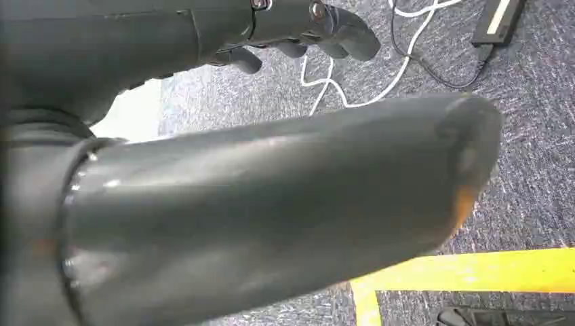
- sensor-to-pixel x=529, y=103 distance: 41 centimetres
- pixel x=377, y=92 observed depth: 59 centimetres
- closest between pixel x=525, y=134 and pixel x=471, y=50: pixel x=525, y=134
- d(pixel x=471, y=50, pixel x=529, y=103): 13 centimetres
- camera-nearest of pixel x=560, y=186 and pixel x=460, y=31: pixel x=560, y=186
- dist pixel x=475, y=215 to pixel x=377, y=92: 29 centimetres
